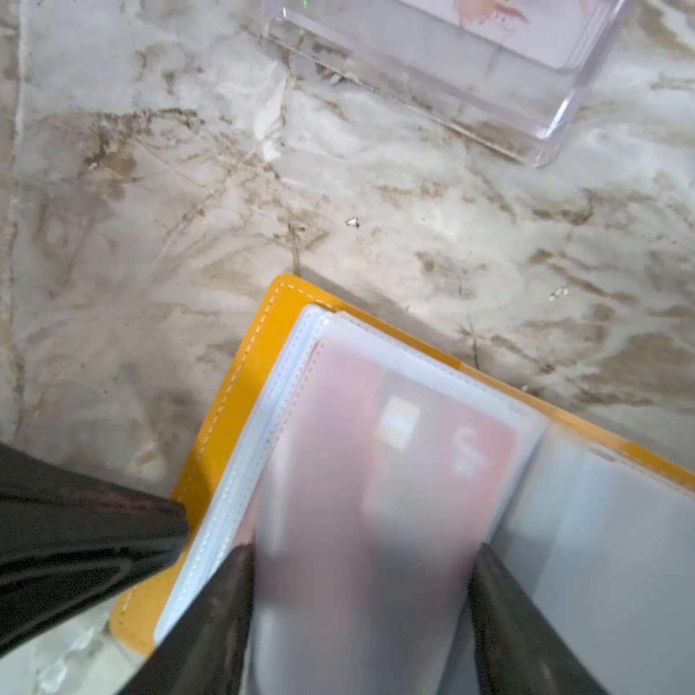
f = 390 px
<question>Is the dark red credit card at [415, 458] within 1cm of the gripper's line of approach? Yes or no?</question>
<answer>No</answer>
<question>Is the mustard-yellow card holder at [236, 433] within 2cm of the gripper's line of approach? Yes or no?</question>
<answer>No</answer>
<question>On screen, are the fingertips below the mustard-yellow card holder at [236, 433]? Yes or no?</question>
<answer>Yes.</answer>
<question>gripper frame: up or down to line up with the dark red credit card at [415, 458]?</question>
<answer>You'd move up.</answer>
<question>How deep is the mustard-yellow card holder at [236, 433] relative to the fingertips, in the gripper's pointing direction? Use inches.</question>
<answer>Roughly 0.9in.</answer>
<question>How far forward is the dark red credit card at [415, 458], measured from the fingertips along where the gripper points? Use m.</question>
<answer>That'd be 0.009m.</answer>
